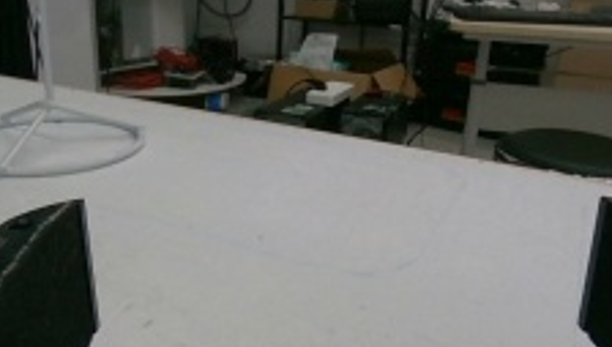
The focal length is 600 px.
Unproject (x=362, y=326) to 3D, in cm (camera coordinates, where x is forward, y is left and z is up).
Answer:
(23.0, -2.2, -6.0)

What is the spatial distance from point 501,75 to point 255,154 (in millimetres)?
2404

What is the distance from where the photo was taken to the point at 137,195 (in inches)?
13.49

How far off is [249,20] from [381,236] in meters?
3.18

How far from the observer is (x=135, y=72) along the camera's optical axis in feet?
8.61

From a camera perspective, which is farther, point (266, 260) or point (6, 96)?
point (6, 96)

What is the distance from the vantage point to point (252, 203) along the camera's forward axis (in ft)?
1.11

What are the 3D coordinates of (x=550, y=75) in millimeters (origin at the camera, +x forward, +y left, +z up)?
(2413, -960, 385)

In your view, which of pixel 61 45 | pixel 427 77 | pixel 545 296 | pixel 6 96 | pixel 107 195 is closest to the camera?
pixel 545 296

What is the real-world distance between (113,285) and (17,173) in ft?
0.51

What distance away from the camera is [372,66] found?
2.85m

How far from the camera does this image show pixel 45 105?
1.504 feet

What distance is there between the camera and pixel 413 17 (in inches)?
121.50

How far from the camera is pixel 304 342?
218 millimetres

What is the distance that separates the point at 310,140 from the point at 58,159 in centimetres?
18.3

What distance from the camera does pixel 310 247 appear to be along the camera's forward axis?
11.48 inches

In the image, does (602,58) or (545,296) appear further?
(602,58)

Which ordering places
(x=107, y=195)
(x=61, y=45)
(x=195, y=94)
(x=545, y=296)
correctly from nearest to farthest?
(x=545, y=296) → (x=107, y=195) → (x=61, y=45) → (x=195, y=94)

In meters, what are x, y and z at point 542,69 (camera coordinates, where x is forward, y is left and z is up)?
(2.477, -0.952, 0.417)

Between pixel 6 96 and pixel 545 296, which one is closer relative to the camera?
pixel 545 296

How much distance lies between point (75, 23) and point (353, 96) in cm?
114.9

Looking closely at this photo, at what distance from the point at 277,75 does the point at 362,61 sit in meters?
0.47

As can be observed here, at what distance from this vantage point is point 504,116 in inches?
73.19
